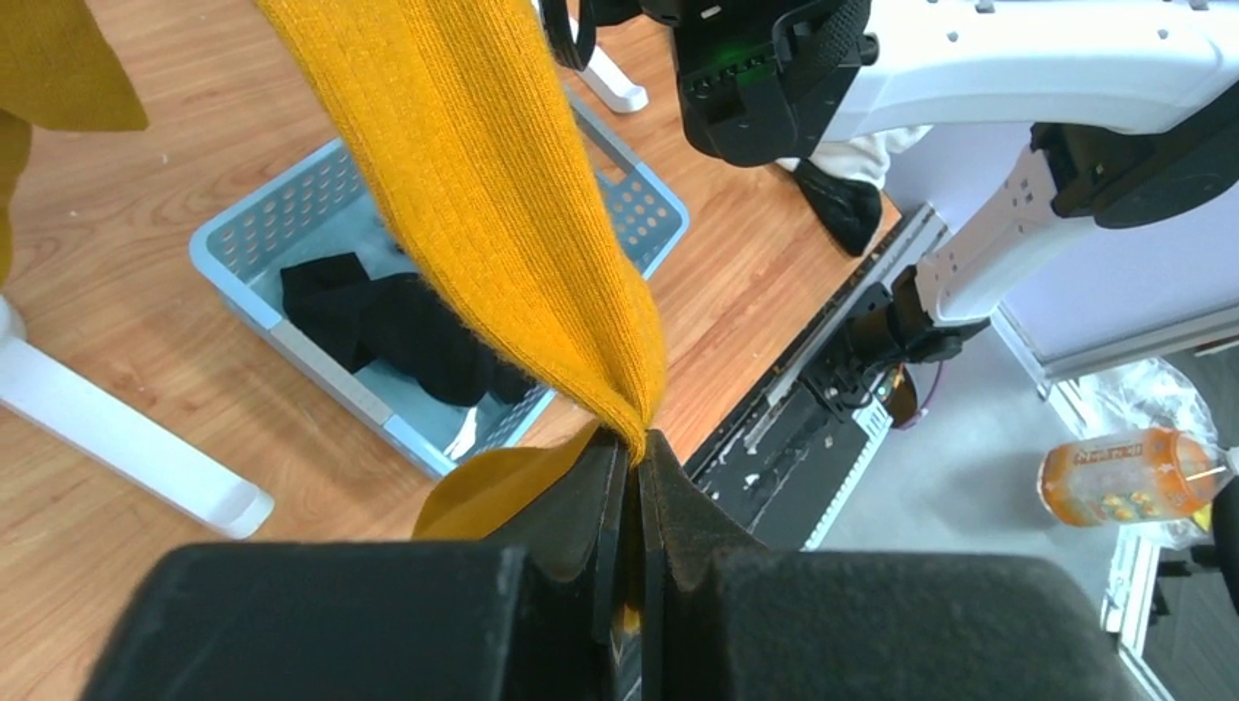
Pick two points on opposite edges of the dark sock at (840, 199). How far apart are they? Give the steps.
Actual span ≈ 6.8 cm
Edges: (819, 218), (862, 181)
Span in pixels = √((862 − 819)² + (218 − 181)²) = 57 px
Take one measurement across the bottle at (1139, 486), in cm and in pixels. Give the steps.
Actual span ≈ 9.9 cm
Edges: (1135, 431), (1142, 520)
Span in pixels = √((1142 − 1135)² + (520 − 431)²) = 89 px
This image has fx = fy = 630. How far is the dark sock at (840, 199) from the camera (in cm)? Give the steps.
Distance = focal length × actual span ÷ span in pixels = 630 × 6.8 ÷ 57 = 75.2 cm
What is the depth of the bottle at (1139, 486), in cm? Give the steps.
Distance = focal length × actual span ÷ span in pixels = 630 × 9.9 ÷ 89 = 70.1 cm
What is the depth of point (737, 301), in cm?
63.6
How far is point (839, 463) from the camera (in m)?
0.629
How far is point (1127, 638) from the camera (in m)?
0.772
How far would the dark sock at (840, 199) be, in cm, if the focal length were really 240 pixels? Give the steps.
Distance = focal length × actual span ÷ span in pixels = 240 × 6.8 ÷ 57 = 28.6 cm
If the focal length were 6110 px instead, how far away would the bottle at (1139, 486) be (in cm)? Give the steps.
Distance = focal length × actual span ÷ span in pixels = 6110 × 9.9 ÷ 89 = 679.7 cm
